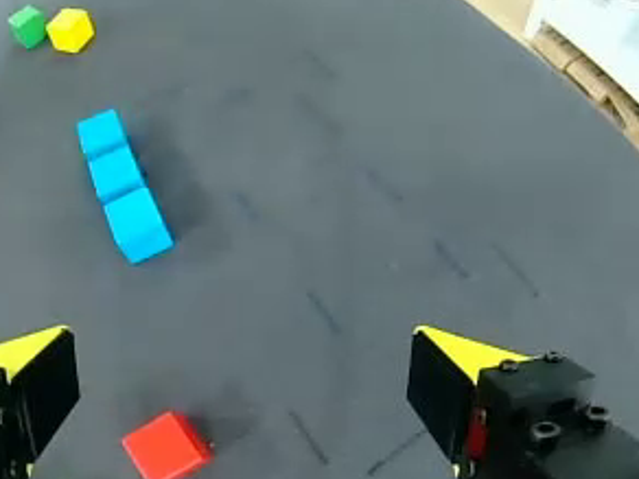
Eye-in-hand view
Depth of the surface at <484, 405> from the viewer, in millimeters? The camera is 78 millimeters from the surface at <484, 405>.
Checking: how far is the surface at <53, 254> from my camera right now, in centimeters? 27.4 centimeters from the camera.
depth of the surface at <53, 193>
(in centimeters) 29.5 centimeters.
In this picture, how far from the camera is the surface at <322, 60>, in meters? 0.359 meters or so.
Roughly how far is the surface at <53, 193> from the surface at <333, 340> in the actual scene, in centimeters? Best guess: 22.1 centimeters.
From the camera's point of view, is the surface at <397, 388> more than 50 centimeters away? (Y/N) N
